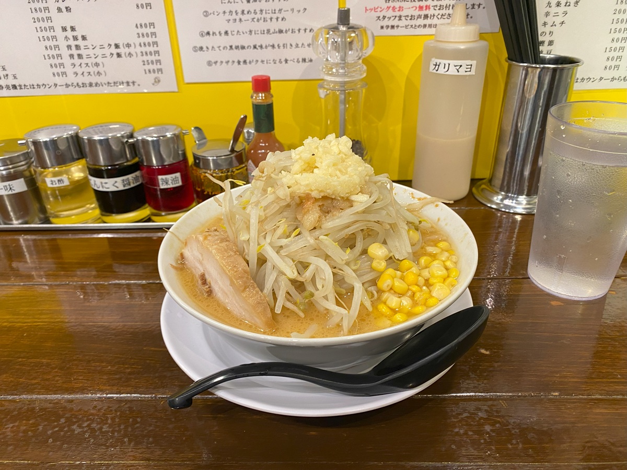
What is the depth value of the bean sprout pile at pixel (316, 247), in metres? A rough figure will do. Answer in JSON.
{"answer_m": 0.38}

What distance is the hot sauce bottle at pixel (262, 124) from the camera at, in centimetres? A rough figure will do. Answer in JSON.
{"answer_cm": 54}

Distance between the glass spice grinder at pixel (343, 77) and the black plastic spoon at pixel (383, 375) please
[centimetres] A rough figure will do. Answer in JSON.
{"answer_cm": 31}

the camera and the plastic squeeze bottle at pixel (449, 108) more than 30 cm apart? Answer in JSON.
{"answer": true}

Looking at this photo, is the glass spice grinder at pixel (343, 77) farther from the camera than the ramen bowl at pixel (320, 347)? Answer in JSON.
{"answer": true}

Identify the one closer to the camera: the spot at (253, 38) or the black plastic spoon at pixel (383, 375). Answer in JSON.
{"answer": "black plastic spoon at pixel (383, 375)"}

